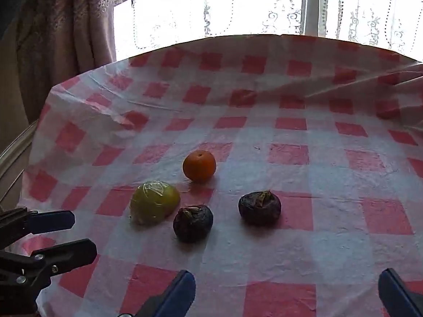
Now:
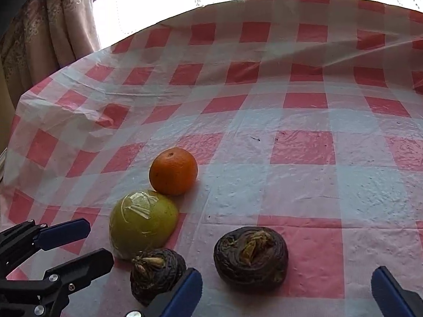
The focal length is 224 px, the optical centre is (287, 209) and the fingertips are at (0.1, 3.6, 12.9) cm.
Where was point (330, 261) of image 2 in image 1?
[304, 212]
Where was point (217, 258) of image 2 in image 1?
[241, 204]
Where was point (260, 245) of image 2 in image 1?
[267, 197]
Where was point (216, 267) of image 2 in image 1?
[240, 209]
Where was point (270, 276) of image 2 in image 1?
[271, 213]
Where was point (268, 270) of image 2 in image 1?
[271, 210]
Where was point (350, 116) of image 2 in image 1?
[322, 135]
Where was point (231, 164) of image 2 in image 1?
[238, 162]
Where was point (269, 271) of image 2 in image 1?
[271, 210]
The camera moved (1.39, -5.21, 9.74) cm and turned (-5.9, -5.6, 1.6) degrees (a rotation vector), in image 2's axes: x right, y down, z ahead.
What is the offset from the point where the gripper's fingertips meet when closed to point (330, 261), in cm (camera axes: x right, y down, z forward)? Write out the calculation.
Match in image 1: (304, 212)
Lens distortion: small
Without the rotation = (304, 212) rotated by (5.9, 5.6, -1.6) degrees = (326, 188)
Disparity in y = 188 - 261 = -73 px
Pixels from centre = 188 - 209 = -21 px
Depth = (focal length · move down - pixels from centre · move ahead) / disparity = (224 · (-5.21) - (-21) · 9.74) / (-73) = (-1167.04 - (-204.54)) / (-73) = -962.5 / (-73) = 13.2 cm
Right of the camera = (x - centre x) · depth / focal length = (330 - 287) · 13.2 / 224 = 2.5 cm
Down from the camera = (y - centre y) · depth / focal length = (261 - 209) · 13.2 / 224 = 3.1 cm
Offset = (right, down, depth) - fingertips = (2.5, 3.1, 13.2) - (0.1, 3.6, 12.9) = (2.4, -0.5, 0.3) cm
Between the fingers? maybe
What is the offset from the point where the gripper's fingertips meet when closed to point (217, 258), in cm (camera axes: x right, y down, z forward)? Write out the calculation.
Match in image 1: (241, 204)
Lens distortion: small
Without the rotation = (241, 204) rotated by (5.9, 5.6, -1.6) degrees = (263, 182)
Disparity in y = 182 - 258 = -76 px
Pixels from centre = 182 - 209 = -27 px
Depth = (focal length · move down - pixels from centre · move ahead) / disparity = (224 · (-5.21) - (-27) · 9.74) / (-76) = (-1167.04 - (-262.98)) / (-76) = -904.06 / (-76) = 11.9 cm
Right of the camera ≈ -3.9 cm
Down from the camera ≈ 2.7 cm
Offset = (right, down, depth) - fingertips = (-3.9, 2.7, 11.9) - (0.1, 3.6, 12.9) = (-4.0, -0.9, -1.0) cm
Between the fingers? maybe
